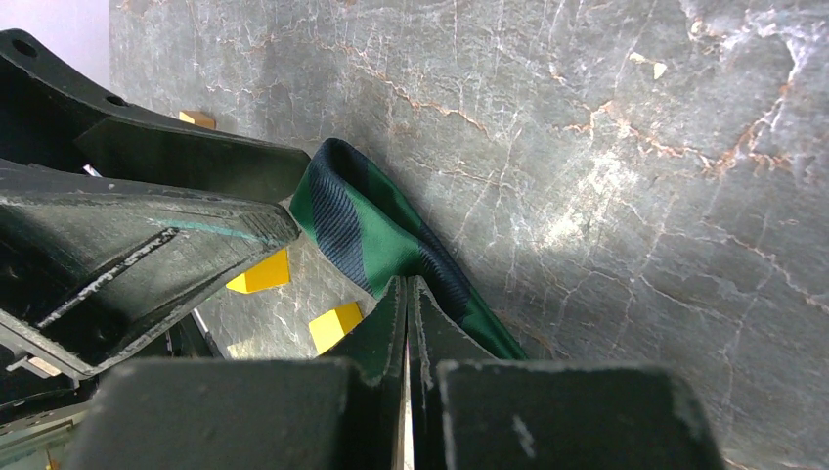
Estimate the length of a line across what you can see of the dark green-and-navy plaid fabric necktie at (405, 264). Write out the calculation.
True span ~ 3.1 cm
Edge pixels: (371, 294), (437, 239)
Apparent span = sqrt((437 - 371)**2 + (294 - 239)**2) = 86 px
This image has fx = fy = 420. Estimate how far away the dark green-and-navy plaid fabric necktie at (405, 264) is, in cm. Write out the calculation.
Depth = focal length * true span / apparent span = 420 * 3.1 / 86 = 15.1 cm
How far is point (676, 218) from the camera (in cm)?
9.8
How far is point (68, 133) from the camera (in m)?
0.158
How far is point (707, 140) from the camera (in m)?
0.092
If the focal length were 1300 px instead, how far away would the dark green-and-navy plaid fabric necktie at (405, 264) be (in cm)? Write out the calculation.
Depth = focal length * true span / apparent span = 1300 * 3.1 / 86 = 46.9 cm
